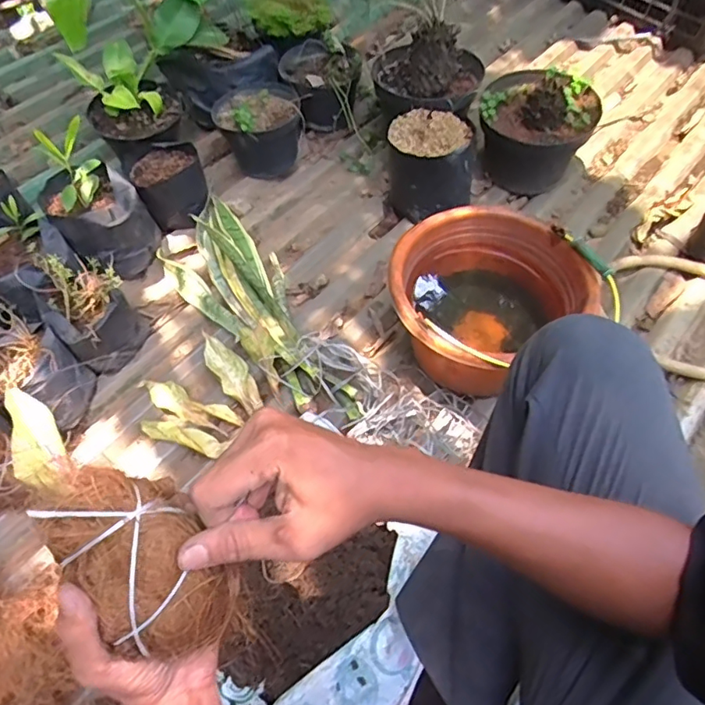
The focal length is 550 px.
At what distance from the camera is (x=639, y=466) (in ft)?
1.422

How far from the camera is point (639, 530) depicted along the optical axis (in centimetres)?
35.3

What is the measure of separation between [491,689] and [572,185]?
3.200 ft

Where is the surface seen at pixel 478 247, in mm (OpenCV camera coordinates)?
(197, -164, 853)

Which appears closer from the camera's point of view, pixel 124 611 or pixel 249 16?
pixel 124 611

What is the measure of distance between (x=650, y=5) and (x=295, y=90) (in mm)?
1098

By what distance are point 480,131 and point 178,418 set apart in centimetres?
76.7

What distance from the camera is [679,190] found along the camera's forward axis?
44.03 inches

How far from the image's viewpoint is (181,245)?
1034 mm

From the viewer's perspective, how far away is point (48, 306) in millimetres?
822

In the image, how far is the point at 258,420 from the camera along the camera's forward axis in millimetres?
313

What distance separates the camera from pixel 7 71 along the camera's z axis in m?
1.326

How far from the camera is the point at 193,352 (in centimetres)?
89.5

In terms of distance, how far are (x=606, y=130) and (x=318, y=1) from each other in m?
0.702

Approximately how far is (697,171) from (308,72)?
854 mm

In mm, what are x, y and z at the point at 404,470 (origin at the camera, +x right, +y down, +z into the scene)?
(32, 72, 333)

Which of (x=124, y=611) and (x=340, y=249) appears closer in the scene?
(x=124, y=611)

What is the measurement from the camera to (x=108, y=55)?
38.25 inches

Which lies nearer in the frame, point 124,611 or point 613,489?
point 124,611

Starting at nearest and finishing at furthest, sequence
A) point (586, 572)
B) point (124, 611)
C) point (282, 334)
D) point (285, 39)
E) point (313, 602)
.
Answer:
point (124, 611)
point (586, 572)
point (313, 602)
point (282, 334)
point (285, 39)

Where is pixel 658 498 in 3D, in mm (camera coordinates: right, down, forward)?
(241, 115, 429)

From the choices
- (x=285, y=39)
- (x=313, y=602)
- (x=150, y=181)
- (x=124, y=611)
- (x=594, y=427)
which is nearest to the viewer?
(x=124, y=611)

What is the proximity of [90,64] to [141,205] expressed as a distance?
0.908ft
